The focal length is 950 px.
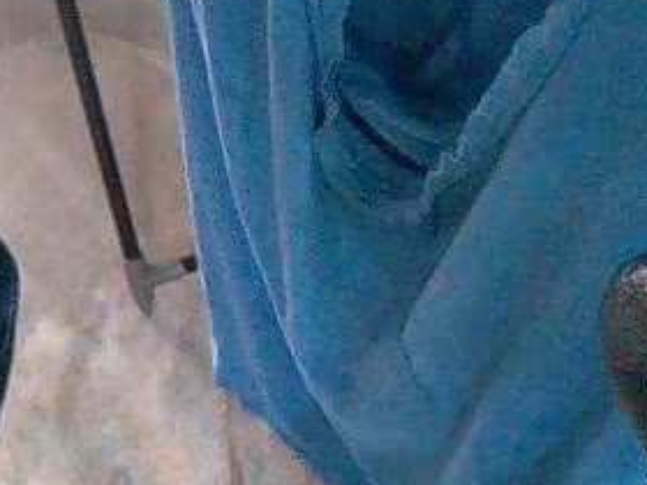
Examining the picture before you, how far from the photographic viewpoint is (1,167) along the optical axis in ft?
3.37

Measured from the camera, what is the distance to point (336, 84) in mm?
359

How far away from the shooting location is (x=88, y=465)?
33.12 inches

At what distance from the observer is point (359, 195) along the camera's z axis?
0.39m

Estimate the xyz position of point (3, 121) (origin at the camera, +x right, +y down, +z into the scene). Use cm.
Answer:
(-37.0, -14.0, 106.4)

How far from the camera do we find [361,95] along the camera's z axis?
357 millimetres

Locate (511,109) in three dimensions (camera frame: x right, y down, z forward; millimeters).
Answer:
(59, -42, 300)

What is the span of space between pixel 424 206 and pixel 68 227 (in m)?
0.69

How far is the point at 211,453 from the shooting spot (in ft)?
2.81

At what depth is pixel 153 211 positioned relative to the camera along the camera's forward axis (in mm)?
1010

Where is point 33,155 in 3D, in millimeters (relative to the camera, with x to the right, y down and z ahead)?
(-325, -97, 1037)

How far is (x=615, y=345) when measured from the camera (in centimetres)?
10.3

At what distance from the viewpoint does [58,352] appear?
0.90m
